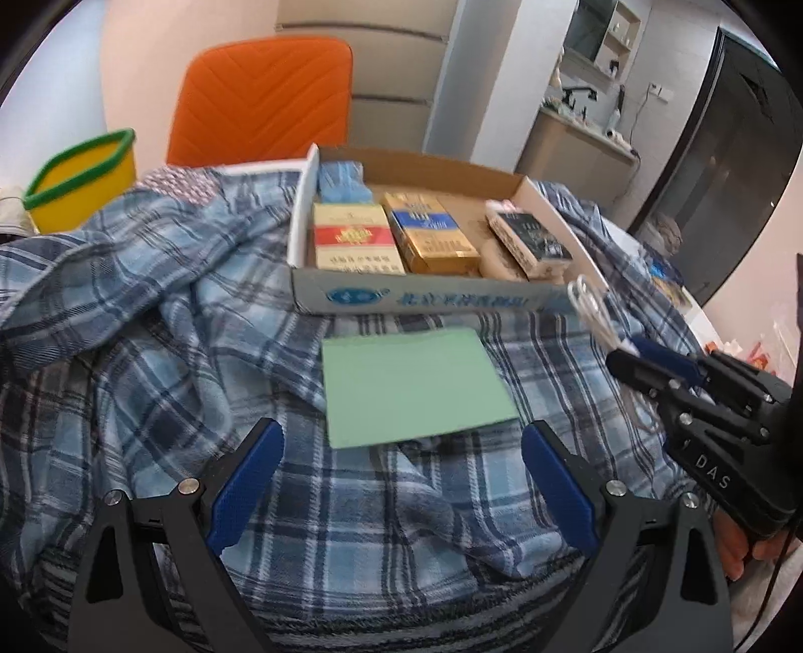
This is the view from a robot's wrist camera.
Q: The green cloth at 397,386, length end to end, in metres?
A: close to 0.091 metres
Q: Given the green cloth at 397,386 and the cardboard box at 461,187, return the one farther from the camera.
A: The cardboard box is further.
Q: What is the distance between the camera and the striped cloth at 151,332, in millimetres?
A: I'd say 139 millimetres.
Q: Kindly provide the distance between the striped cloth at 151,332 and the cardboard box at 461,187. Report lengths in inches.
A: About 12.5 inches.
